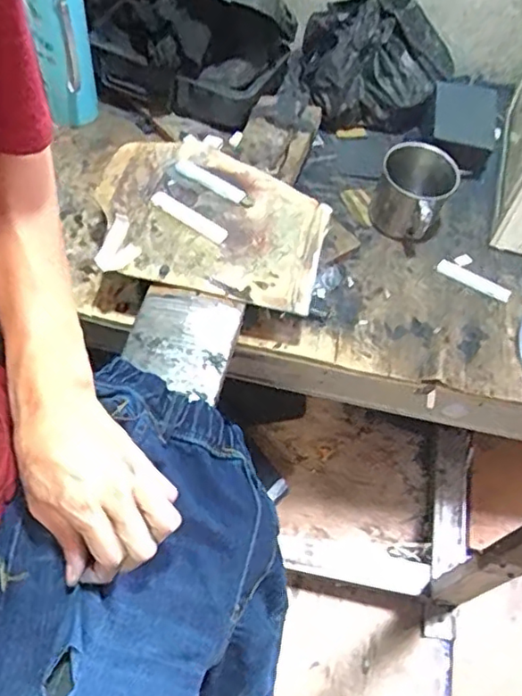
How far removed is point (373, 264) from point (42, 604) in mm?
500

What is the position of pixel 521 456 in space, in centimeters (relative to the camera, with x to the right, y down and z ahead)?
(56.3, 24.0, 134.5)

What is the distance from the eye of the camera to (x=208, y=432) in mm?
509

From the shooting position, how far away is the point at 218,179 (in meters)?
0.67

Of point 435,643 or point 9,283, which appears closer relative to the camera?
point 9,283

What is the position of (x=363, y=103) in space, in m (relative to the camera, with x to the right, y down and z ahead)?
(0.127, -0.306, 0.815)

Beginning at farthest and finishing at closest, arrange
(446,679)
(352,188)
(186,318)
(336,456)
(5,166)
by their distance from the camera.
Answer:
(336,456) > (446,679) > (352,188) > (186,318) > (5,166)

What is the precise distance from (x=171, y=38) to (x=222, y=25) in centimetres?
6.0

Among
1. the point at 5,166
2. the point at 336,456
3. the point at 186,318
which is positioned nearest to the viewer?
the point at 5,166

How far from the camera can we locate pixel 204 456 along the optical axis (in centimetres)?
49.3

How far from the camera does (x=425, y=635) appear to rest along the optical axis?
4.194 ft

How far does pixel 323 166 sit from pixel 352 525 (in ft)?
2.91

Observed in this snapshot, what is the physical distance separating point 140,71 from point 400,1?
1.083 feet

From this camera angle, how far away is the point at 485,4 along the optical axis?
0.89 m

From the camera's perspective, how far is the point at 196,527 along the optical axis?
1.503 feet

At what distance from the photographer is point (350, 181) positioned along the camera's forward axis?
790 mm

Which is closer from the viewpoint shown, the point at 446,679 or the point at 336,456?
the point at 446,679

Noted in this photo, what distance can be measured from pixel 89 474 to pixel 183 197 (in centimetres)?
35.4

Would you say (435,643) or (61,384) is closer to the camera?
(61,384)

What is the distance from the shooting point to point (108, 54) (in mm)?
802

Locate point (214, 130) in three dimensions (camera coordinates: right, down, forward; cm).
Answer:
(-6.0, -26.6, 78.0)

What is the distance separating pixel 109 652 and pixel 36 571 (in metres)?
0.08

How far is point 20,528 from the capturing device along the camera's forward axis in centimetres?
44.2
